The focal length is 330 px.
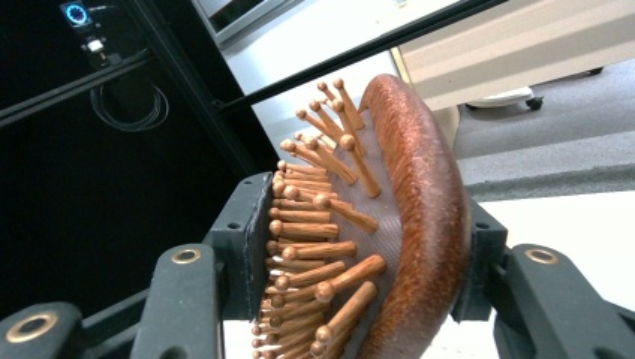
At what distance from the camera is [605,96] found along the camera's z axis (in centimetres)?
136.6

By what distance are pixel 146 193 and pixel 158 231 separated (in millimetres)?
160

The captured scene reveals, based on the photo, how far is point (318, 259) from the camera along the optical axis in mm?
90

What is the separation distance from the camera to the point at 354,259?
8.8 centimetres

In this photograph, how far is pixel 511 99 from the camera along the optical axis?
156.5cm

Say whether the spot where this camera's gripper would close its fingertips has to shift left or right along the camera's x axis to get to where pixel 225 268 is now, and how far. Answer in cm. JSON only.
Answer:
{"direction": "left", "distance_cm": 3.0}

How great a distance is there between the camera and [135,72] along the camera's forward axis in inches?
49.78

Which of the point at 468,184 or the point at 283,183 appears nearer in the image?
the point at 283,183

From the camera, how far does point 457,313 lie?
0.082 m

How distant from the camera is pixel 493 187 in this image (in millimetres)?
1245

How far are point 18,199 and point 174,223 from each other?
0.504 meters

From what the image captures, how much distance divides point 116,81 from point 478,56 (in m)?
1.316

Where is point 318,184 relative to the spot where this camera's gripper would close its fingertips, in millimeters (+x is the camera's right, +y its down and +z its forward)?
(-8, -5, 3)

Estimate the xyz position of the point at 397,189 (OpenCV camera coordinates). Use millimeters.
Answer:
(19, 2, 75)

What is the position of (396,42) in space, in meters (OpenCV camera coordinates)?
(0.217, -0.374, 0.886)

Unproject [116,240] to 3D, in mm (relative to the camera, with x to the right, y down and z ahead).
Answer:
(-748, 227, 1207)

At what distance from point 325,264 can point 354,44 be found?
125.0 centimetres

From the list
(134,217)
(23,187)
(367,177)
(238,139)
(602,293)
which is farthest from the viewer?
(238,139)

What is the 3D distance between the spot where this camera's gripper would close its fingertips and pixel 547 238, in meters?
0.258

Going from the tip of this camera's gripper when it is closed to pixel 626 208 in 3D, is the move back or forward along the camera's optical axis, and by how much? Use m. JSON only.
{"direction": "forward", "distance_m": 0.156}

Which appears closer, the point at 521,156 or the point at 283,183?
the point at 283,183

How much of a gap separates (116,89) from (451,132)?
4.869 feet

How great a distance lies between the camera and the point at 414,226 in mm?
68

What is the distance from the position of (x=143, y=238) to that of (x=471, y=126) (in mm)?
1612

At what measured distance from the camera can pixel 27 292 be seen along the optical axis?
1013mm

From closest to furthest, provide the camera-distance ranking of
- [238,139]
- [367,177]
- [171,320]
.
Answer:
[171,320] → [367,177] → [238,139]

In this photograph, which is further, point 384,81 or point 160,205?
point 160,205
